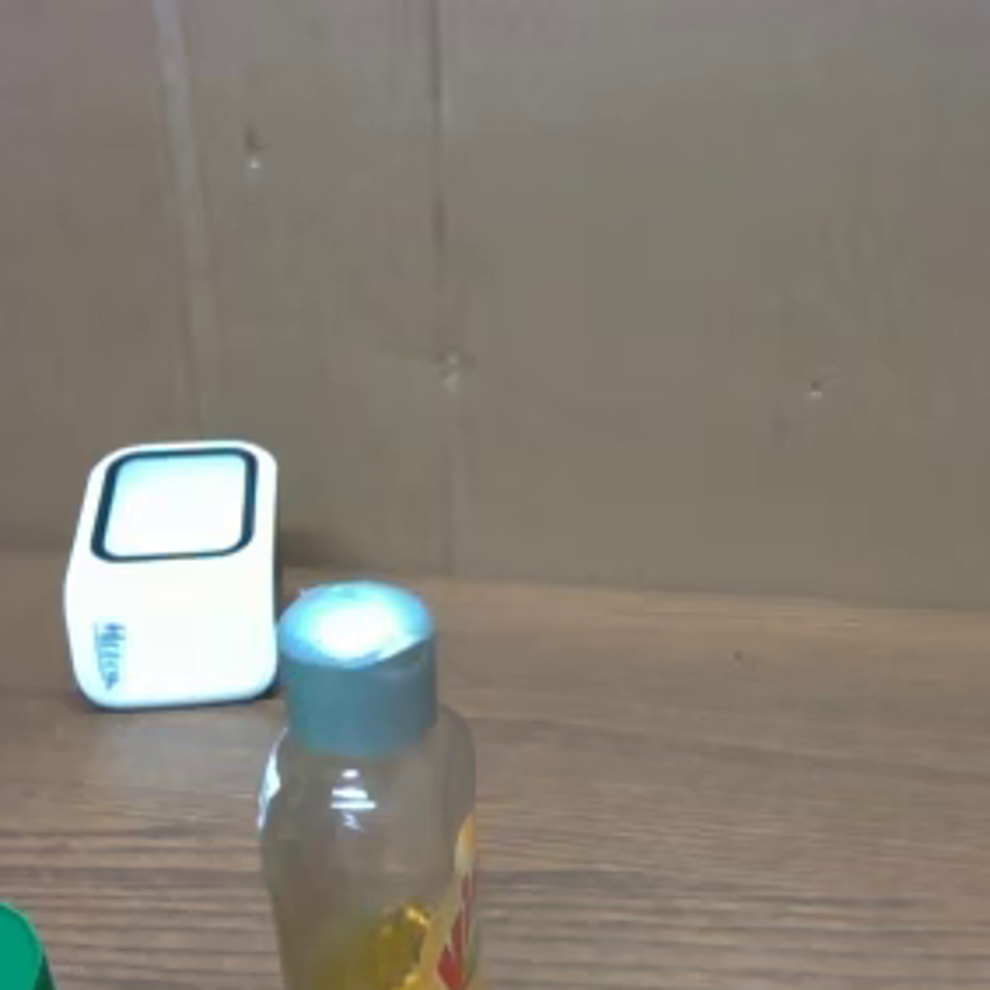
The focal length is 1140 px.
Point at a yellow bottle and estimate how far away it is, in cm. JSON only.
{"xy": [372, 774], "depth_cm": 22.5}
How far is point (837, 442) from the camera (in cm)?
59.1
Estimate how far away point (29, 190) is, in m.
0.61
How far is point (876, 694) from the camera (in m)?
0.53
